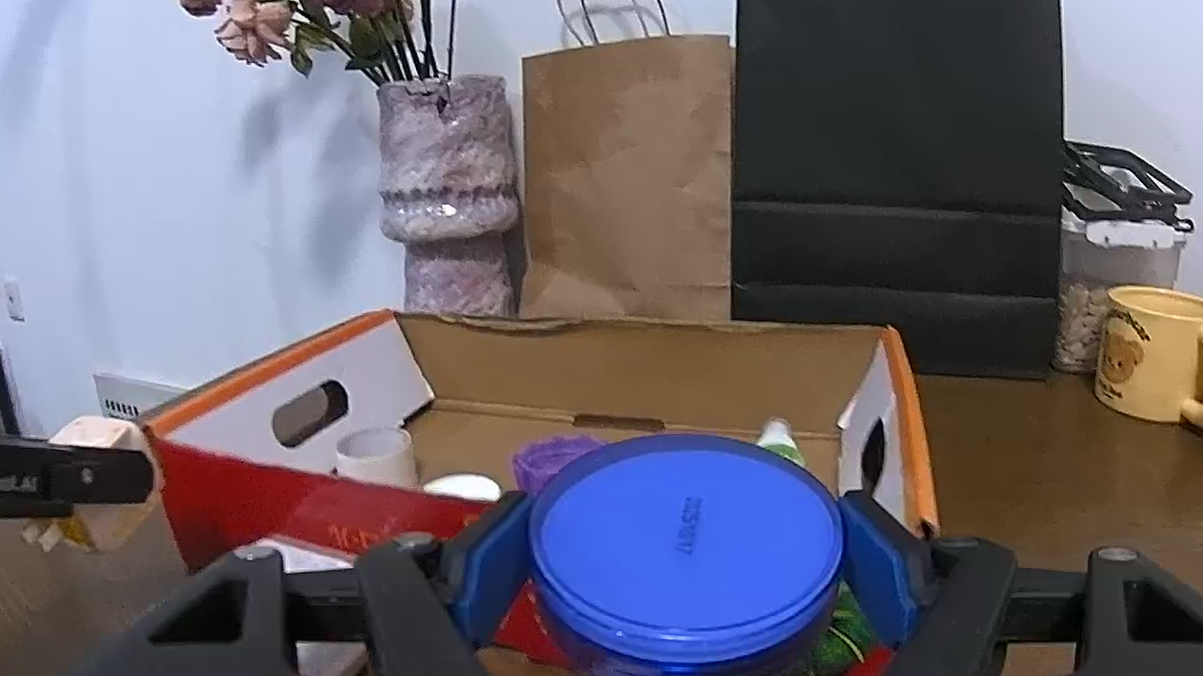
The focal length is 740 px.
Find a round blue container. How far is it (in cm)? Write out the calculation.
Position in the image: (682, 558)
Edges: (532, 566), (839, 566)
Size in pixels = 839 - 532 = 307 px
Physical size ≈ 5.2 cm
Depth = focal length * physical size / size in pixels = 740 * 5.2 / 307 = 12.5 cm
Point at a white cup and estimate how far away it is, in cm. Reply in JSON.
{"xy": [375, 456], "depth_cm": 36.1}
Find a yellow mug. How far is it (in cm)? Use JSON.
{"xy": [1170, 362], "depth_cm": 42.6}
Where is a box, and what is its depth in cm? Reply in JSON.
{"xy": [583, 371], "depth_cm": 46.6}
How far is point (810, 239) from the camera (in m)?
0.560
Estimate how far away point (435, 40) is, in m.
0.708
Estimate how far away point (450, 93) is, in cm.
59.9
